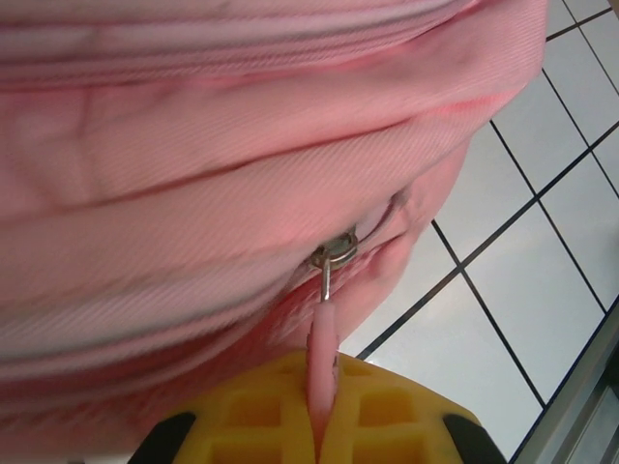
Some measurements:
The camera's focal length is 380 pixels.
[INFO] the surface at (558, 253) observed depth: 26.9 centimeters
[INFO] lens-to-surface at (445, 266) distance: 22.1 centimeters
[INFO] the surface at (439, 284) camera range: 21.6 centimeters
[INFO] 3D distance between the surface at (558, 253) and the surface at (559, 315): 4.5 centimeters
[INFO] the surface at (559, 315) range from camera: 25.3 centimeters
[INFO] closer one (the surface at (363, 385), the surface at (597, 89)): the surface at (363, 385)
